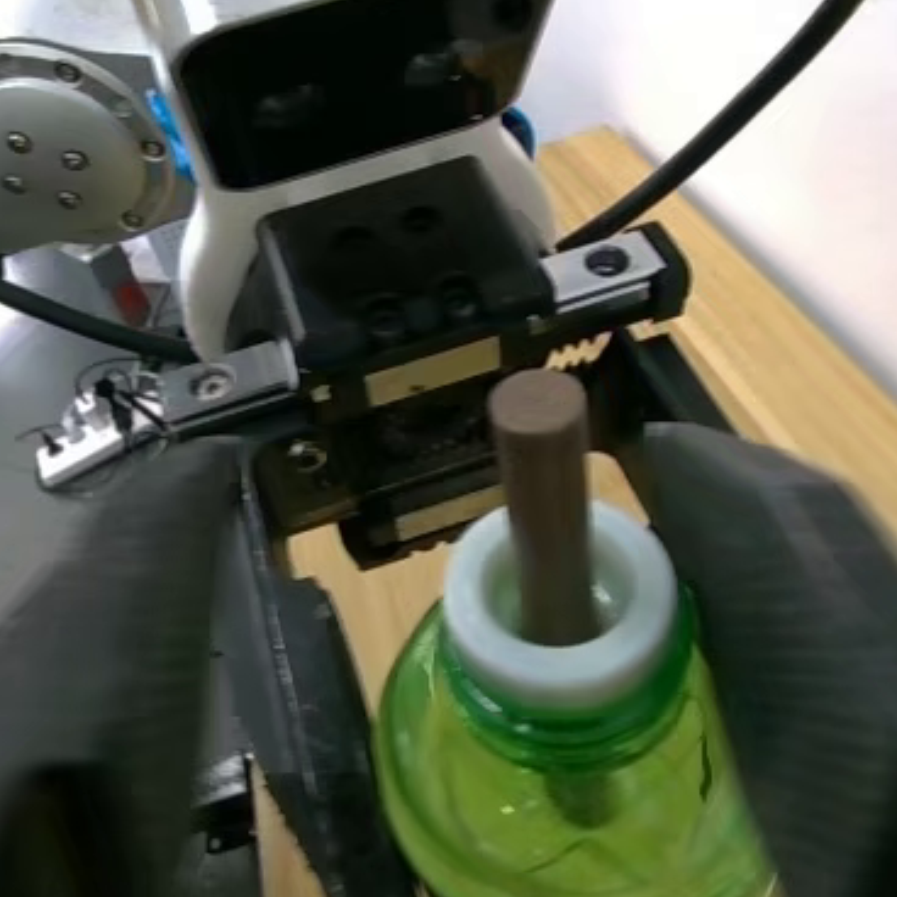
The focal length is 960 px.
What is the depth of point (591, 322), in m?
0.128
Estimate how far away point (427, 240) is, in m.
0.130
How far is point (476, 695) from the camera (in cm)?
8.5
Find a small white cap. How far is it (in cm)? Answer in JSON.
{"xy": [586, 676], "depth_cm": 7.9}
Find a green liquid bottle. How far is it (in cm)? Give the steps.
Position in the image: (564, 803)
Edge pixels: (383, 800), (712, 700)
Size in the image = √((712 − 383)² + (800 − 700)²) = 344 px
Real size ≈ 3.3 cm
Depth = focal length × real size / size in the image = 960 × 3.3 / 344 = 9.2 cm
